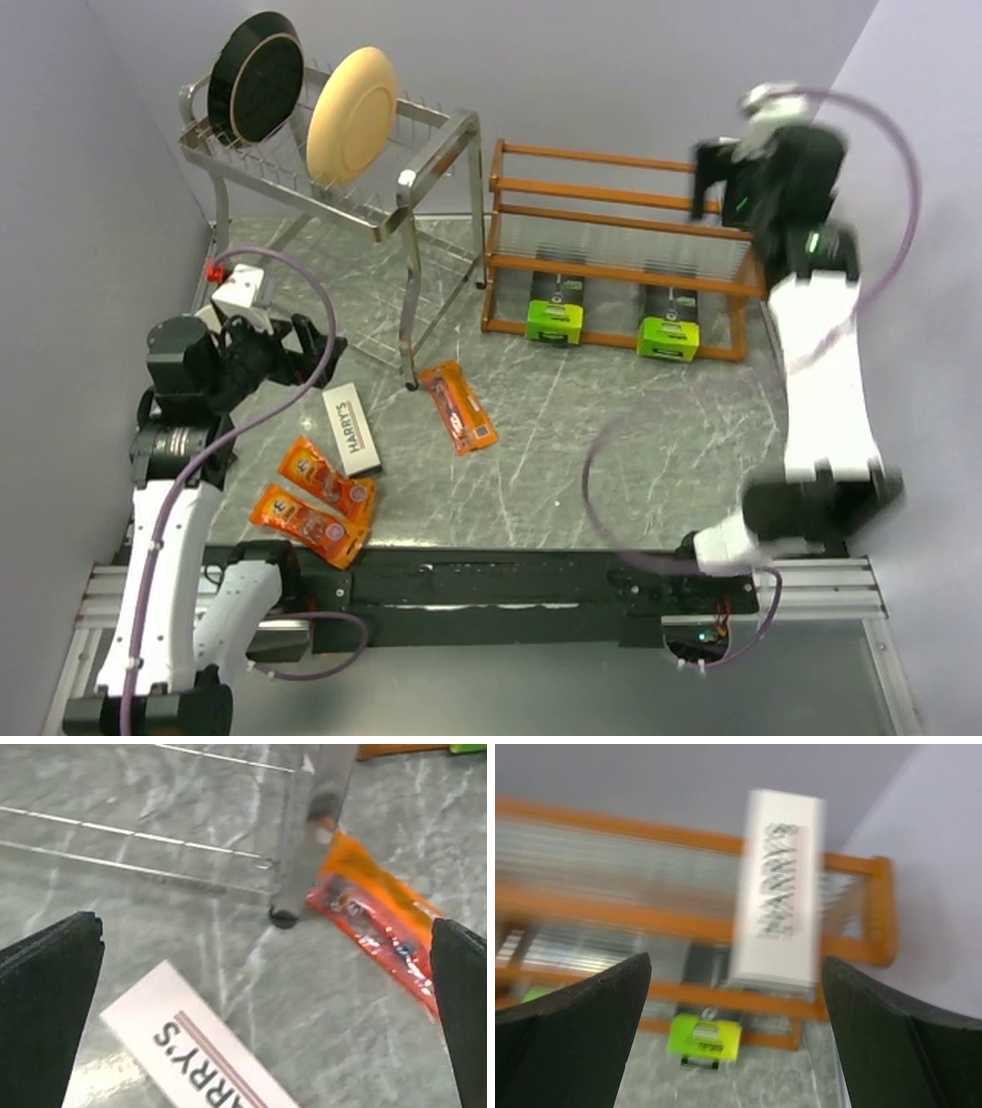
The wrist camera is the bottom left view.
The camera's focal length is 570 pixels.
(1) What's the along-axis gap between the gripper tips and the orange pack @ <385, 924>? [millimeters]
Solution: 167mm
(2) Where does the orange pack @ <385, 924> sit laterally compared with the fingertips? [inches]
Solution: right 3.1in
